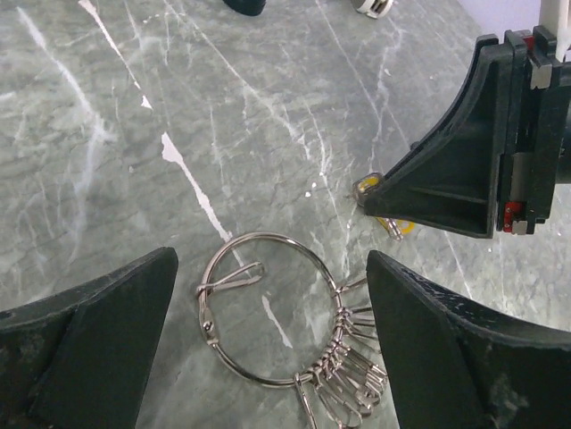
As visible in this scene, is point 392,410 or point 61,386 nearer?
point 61,386

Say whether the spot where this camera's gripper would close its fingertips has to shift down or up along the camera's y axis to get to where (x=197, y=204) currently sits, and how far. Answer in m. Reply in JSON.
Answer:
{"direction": "up", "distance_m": 0.026}

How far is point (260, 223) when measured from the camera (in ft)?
0.689

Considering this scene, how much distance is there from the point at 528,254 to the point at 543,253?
1.07 inches

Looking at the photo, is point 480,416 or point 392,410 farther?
point 392,410

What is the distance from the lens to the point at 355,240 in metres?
0.237

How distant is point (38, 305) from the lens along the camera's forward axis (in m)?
0.085

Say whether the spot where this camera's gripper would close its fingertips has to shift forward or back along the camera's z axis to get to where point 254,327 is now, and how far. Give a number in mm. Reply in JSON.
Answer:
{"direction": "forward", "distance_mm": 30}

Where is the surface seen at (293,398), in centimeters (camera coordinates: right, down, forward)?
(0.4, 8.9, 17.2)

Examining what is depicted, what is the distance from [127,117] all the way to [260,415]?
17.5 centimetres

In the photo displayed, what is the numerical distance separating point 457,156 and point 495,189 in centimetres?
2.6

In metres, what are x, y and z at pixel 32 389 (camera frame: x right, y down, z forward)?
(-0.048, 0.033, 0.066)

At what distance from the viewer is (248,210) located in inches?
8.29

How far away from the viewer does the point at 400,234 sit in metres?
0.255

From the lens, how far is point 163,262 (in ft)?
0.435

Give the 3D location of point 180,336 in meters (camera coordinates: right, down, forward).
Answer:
(-0.048, 0.056, 0.162)

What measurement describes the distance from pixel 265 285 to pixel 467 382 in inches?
5.29

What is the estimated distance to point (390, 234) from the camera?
25.4 centimetres

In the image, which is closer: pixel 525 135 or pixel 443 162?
pixel 525 135

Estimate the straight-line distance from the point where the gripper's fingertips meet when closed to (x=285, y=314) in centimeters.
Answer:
5.3

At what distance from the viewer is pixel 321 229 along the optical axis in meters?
0.229

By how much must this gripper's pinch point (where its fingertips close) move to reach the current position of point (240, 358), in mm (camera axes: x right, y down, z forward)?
(-23, 50, 20)

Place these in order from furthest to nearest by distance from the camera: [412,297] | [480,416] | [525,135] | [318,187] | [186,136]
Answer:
[318,187]
[186,136]
[525,135]
[412,297]
[480,416]

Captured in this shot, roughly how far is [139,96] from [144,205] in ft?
0.249

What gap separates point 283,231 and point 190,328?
0.079 m

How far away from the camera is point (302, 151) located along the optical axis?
25.4 cm

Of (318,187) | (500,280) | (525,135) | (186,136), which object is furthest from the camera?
(500,280)
